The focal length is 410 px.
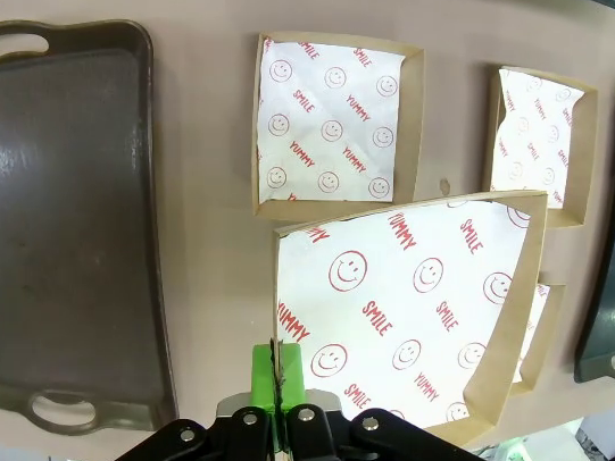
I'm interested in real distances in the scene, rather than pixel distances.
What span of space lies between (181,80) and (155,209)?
0.111 m

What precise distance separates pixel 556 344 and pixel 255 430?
49.8 centimetres

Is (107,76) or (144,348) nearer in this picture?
(107,76)

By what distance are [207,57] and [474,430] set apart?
12.90 inches

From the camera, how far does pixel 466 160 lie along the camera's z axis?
14.33 inches

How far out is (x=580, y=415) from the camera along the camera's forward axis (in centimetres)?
51.2

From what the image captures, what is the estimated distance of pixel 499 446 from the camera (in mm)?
683

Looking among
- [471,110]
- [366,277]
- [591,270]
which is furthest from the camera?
[591,270]

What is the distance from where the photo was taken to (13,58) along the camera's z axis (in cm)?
27.7

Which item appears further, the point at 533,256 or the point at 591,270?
the point at 591,270

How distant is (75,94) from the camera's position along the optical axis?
29.9cm

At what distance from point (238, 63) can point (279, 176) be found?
3.99 inches

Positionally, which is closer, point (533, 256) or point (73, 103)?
point (533, 256)

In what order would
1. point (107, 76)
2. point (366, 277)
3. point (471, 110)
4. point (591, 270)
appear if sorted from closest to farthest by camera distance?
point (366, 277)
point (107, 76)
point (471, 110)
point (591, 270)

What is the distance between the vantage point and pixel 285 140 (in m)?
0.335

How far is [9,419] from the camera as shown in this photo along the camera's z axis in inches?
14.96

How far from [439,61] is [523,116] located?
0.329 ft

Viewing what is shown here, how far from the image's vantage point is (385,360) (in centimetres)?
17.8

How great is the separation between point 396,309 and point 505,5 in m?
0.332

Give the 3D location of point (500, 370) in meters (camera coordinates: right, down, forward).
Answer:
(0.100, 0.071, 0.188)

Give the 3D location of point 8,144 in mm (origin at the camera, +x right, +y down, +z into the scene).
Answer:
(-269, -80, 299)

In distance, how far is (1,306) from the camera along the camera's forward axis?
338mm

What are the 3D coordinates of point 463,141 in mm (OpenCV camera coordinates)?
(144, -83, 358)
